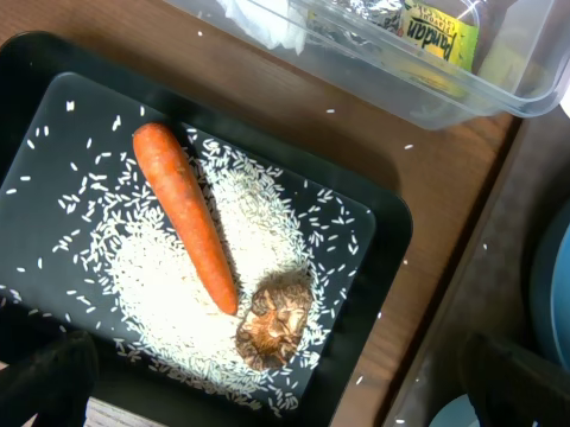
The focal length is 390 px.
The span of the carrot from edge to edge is 23 mm.
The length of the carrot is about 133 mm.
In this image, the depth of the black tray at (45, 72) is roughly 254 mm.
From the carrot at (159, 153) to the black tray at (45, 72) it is 100 mm.
